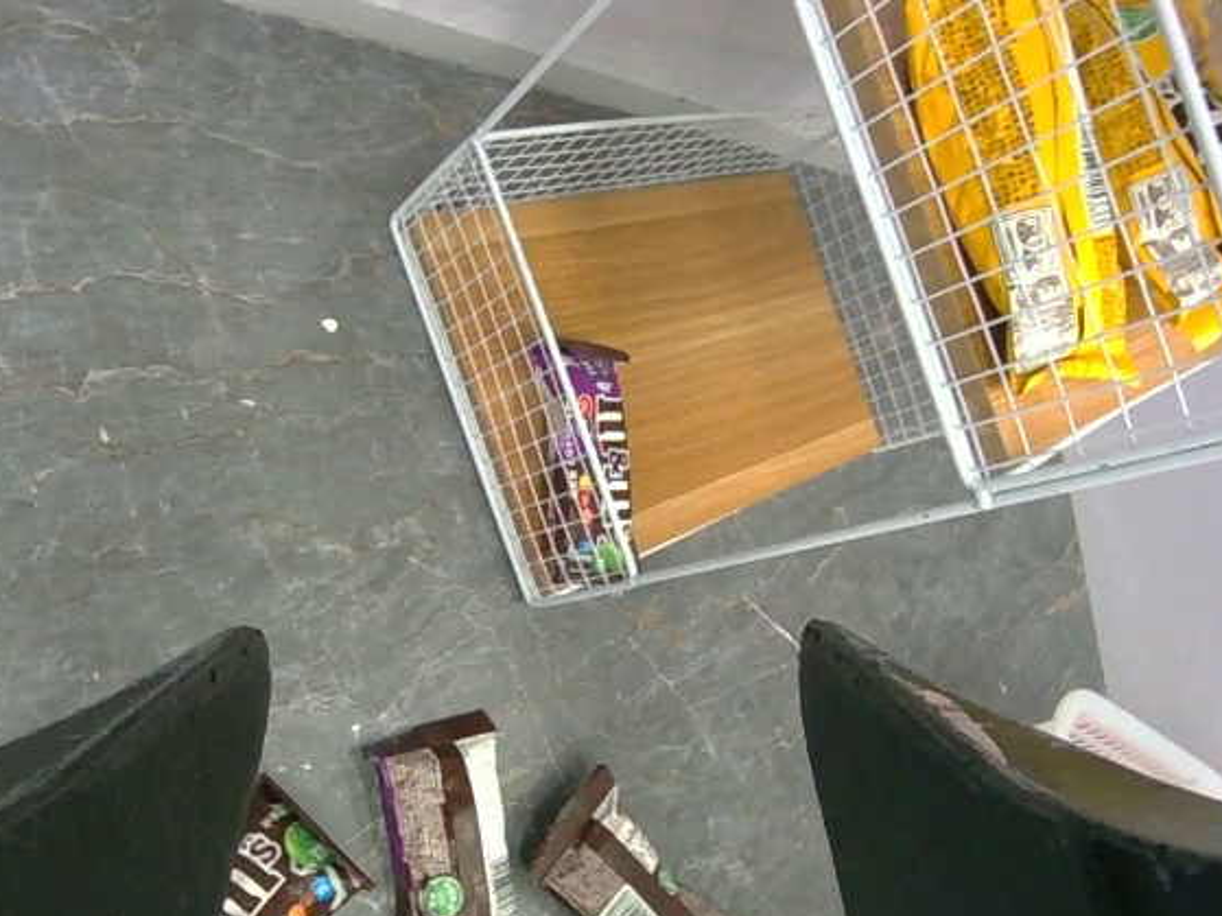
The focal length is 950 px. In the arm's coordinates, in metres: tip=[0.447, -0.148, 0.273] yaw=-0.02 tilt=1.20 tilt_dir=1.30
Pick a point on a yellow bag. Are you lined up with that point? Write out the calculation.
Yellow bag: at (1026, 191)
Going straight down, the gripper lands at: (167, 718)
Offset right in the image ~ 0.149 m
Offset up in the image ~ 0.130 m
Image right, in the arm's axes = (cos(yaw), sin(yaw)) = (cos(-0.02), sin(-0.02)) = (1.000, -0.020)
Image up, in the arm's axes = (-sin(yaw), cos(yaw)) = (0.020, 1.000)
Move = offset right * image right + offset up * image up = 0.149 * (1.000, -0.020) + 0.130 * (0.020, 1.000) = (0.152, 0.127) m
New position = tip + move = (0.447, -0.148) + (0.152, 0.127) = (0.599, -0.021) m
Distance to move = sqrt(0.152**2 + 0.127**2) = 0.198 m
Lined up (within 0.02 m)? 0.198 >= 0.02, so no
